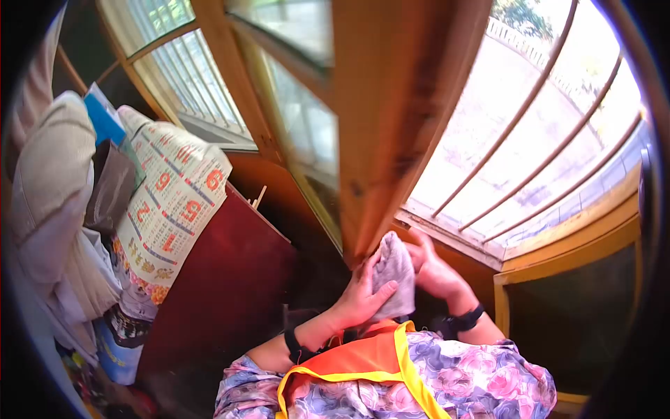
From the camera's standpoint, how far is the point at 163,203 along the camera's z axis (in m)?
0.237

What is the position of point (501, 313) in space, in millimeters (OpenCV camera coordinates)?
(565, 371, 454)

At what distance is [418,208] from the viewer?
659mm

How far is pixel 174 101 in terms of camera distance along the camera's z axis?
929mm

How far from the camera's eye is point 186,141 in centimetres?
28.9

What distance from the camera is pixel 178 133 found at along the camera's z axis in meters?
0.303

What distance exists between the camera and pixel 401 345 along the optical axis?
0.228 m

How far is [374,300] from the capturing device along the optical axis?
312mm

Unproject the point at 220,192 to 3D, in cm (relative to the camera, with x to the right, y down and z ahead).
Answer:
(-17.3, -1.1, 31.2)

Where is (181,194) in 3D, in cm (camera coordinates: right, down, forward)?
(-20.3, -0.7, 24.4)

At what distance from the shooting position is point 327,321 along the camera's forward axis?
304 mm

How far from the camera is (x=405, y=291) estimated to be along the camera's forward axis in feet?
0.998
